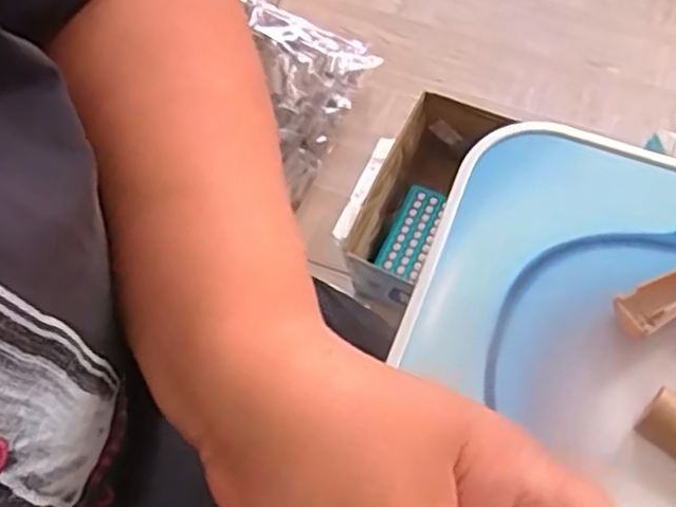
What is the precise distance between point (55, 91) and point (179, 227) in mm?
52

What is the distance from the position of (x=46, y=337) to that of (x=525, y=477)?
132 millimetres

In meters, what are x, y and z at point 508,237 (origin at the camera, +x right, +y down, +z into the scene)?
(0.083, -0.008, 0.345)

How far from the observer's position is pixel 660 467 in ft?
0.919

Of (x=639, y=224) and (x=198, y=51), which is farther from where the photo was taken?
(x=639, y=224)

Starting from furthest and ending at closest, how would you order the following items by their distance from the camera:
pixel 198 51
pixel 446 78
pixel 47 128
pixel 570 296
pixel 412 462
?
pixel 446 78
pixel 570 296
pixel 198 51
pixel 47 128
pixel 412 462

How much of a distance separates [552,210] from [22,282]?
0.234 meters

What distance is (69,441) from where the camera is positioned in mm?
217

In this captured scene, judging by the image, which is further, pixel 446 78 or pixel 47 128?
pixel 446 78

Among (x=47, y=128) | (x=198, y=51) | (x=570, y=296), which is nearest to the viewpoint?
(x=47, y=128)

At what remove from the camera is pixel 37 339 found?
0.199 meters

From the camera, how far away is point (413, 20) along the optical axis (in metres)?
1.033

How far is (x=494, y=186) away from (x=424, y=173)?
0.550 meters

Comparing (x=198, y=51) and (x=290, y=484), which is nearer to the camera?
(x=290, y=484)

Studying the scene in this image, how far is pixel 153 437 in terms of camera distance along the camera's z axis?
0.271m

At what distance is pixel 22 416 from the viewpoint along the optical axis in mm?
197

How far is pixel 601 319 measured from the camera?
303mm

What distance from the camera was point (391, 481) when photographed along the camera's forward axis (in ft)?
0.601

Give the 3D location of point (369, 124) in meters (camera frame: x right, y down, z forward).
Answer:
(0.044, -0.174, 0.964)

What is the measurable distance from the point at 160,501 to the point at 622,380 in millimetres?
184

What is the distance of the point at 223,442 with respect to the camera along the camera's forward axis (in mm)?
208

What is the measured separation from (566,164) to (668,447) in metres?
0.134

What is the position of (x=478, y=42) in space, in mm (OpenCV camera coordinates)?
(202, -301, 1000)
